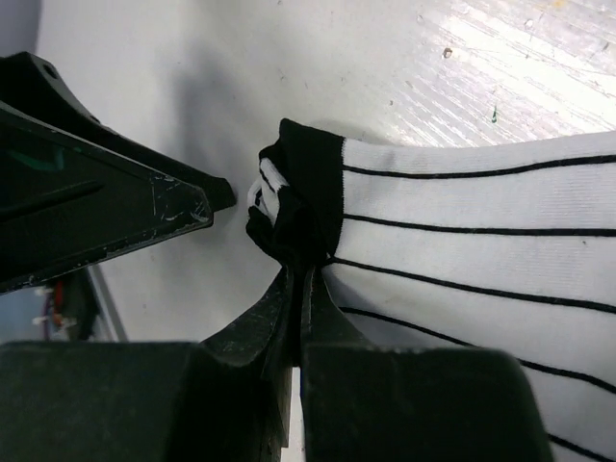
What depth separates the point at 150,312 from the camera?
0.871 ft

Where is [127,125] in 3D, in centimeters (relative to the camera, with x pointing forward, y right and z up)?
(28.1, -14.1, 7.7)

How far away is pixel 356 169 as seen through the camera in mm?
127

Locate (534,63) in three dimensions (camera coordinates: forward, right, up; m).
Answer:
(0.101, 0.059, 0.045)

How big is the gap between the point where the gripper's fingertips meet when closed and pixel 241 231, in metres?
0.055

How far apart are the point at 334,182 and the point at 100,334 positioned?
29.8 centimetres

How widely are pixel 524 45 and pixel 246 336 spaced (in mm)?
105

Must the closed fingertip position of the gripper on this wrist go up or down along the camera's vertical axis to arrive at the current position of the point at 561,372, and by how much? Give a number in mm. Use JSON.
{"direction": "down", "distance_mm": 17}

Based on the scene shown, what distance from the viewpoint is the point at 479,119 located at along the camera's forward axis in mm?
111

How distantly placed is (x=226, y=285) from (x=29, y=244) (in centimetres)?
9.4

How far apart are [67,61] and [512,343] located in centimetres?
45.5

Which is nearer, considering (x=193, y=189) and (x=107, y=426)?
(x=107, y=426)

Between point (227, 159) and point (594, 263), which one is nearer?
point (594, 263)

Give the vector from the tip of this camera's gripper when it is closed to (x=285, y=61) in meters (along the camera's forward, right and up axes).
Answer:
(0.016, -0.008, 0.092)

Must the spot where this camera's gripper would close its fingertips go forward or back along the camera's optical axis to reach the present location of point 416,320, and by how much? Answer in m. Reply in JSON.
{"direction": "back", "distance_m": 0.030}

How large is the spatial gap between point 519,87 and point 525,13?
2.0 cm

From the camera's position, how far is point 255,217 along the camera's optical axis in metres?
0.158

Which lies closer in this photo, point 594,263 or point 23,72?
point 594,263

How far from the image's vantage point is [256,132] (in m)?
0.180

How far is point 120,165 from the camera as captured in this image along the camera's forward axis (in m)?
0.127

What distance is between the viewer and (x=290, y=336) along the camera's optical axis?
81 mm

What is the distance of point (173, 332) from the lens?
244 mm

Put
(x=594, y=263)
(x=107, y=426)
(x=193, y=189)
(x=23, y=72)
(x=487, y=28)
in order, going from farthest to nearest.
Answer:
(x=23, y=72), (x=193, y=189), (x=487, y=28), (x=594, y=263), (x=107, y=426)

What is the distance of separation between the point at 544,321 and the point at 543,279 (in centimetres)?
1.1

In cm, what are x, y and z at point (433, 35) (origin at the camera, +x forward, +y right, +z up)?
(11.9, 3.7, 6.2)

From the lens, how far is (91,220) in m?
0.127

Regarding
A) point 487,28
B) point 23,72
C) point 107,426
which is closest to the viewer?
point 107,426
